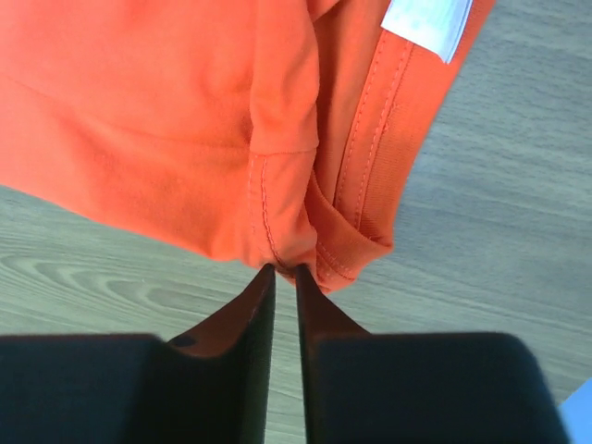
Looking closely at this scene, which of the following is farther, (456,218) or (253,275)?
(253,275)

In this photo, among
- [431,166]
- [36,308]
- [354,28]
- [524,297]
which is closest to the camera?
[354,28]

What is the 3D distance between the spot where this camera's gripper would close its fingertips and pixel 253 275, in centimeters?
4.2

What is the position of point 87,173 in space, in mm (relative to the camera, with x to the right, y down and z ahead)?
(-90, -22, 155)

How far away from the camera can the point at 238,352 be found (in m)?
0.07

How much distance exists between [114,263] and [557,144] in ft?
0.69

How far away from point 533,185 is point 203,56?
13.5cm

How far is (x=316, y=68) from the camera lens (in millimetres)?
119

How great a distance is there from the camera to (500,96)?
129 millimetres

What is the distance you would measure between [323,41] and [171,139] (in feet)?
0.23

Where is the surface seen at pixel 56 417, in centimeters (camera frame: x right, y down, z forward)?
(-2.0, 1.6, 3.0)

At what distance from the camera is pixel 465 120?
13.5cm

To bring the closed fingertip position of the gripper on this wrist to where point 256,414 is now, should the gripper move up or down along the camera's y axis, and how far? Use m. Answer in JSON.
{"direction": "down", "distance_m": 0.030}

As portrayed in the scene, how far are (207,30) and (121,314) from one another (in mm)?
169

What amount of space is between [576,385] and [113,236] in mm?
266

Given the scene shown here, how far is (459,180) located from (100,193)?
0.15 metres

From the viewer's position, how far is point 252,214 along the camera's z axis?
144 mm

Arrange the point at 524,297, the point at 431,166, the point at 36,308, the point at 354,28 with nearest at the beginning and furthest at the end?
the point at 354,28
the point at 431,166
the point at 524,297
the point at 36,308

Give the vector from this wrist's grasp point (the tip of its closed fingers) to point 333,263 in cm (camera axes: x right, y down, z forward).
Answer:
(2.0, -0.3, 0.6)

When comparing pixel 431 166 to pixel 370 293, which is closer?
pixel 431 166

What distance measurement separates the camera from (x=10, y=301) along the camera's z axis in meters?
0.22

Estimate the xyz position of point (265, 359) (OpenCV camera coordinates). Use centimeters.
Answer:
(-1.0, 4.1, 11.2)

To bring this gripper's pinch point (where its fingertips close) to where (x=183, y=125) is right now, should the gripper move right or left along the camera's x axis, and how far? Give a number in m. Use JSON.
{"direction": "left", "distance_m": 0.039}

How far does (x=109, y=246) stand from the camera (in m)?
0.19

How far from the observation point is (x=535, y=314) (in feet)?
0.59

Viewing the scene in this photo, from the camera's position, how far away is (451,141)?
0.459 feet

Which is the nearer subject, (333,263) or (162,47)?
(162,47)
